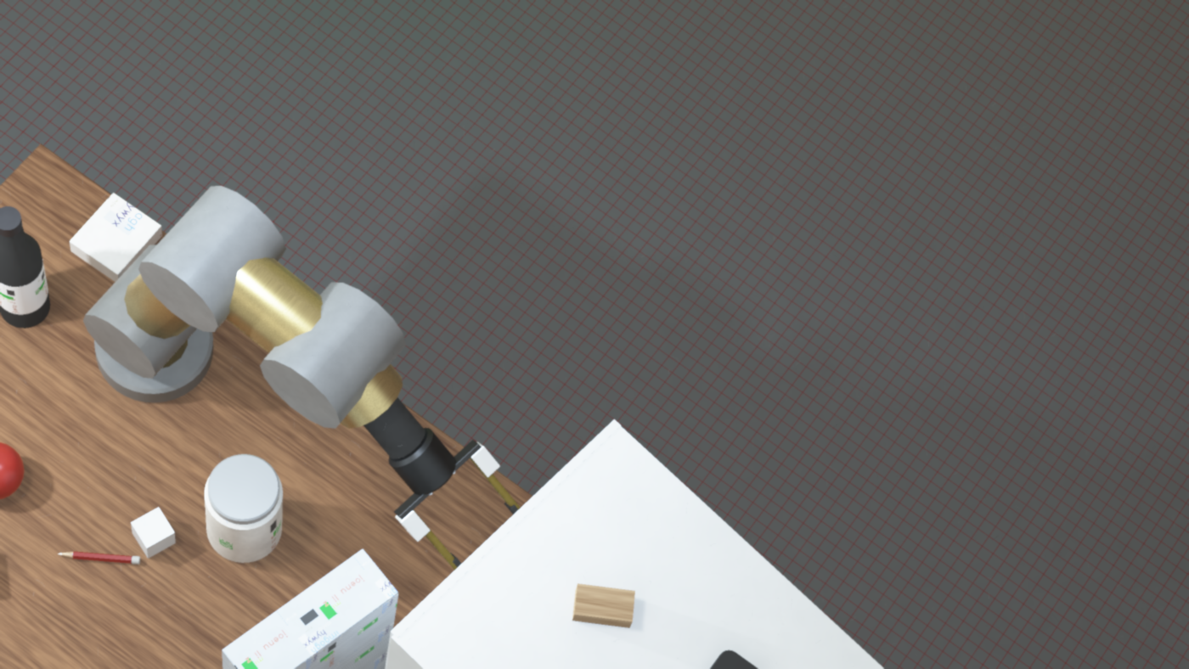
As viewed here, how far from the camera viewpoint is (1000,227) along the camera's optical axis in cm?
428.7

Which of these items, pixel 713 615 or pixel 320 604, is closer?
pixel 713 615

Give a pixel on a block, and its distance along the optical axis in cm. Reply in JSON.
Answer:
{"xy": [153, 532], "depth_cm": 289.8}

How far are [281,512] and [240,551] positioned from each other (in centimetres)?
6.8

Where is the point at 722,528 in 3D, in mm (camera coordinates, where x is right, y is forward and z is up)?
(125, 2477, -189)

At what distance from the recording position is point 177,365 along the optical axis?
2987 millimetres

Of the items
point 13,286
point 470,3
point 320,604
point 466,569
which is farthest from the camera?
point 470,3

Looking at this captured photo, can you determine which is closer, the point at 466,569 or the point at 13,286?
the point at 466,569

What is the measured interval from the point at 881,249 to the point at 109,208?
158.6cm

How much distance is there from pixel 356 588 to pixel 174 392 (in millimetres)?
491

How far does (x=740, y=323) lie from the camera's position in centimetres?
415.6

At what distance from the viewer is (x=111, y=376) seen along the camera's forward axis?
9.759 ft

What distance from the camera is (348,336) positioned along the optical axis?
263.9 cm

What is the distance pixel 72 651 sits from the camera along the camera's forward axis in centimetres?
286.7

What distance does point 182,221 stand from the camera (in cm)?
266.0

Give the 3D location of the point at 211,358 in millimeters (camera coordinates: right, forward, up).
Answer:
(-456, 3016, -29)

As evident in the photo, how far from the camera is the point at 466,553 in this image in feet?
9.747

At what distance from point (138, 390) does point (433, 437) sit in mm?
431
